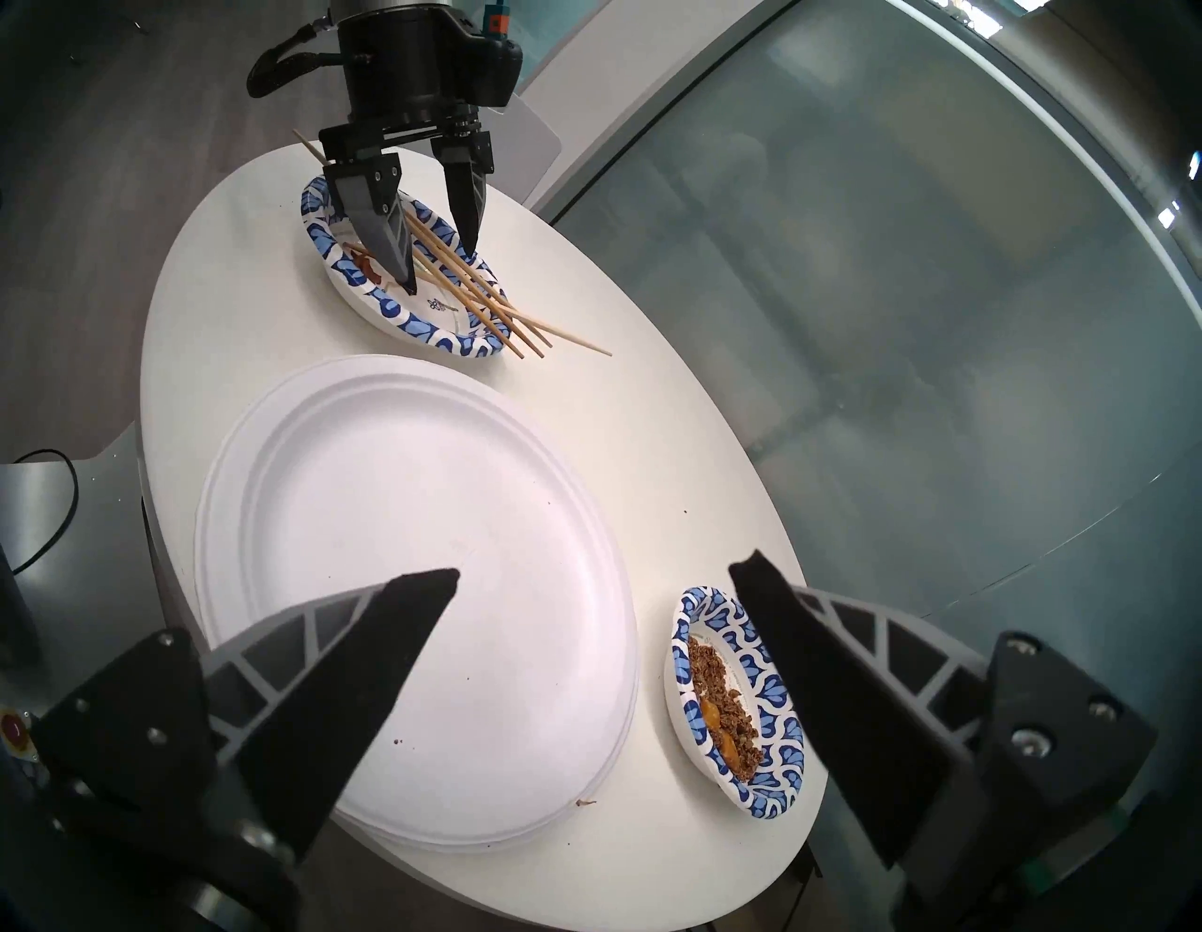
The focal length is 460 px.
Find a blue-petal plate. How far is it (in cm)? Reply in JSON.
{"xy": [711, 616], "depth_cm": 39.9}
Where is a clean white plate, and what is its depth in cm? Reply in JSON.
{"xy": [369, 470], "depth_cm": 23.7}
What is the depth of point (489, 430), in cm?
32.0
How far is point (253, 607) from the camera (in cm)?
15.2
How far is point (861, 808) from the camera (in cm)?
6.4
